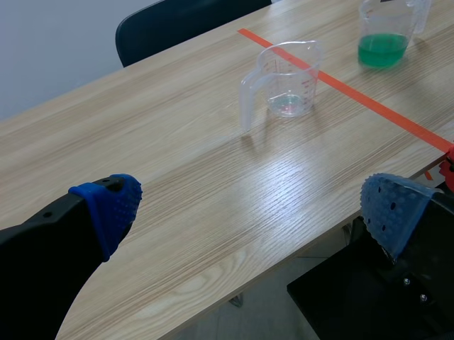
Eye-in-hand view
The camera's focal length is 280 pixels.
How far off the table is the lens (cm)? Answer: about 29.5 centimeters
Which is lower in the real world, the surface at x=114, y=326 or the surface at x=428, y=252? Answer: the surface at x=114, y=326
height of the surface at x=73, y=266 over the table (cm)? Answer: about 22.6 centimeters
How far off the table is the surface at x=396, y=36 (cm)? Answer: about 5.1 centimeters
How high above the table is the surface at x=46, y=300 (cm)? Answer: about 22.9 centimeters
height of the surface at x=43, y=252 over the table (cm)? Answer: about 23.8 centimeters
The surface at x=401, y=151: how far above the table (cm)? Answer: about 0.0 centimeters
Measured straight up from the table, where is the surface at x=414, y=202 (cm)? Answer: about 22.1 centimeters
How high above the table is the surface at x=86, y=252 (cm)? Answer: about 22.4 centimeters
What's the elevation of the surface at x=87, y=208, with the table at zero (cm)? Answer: about 23.3 centimeters
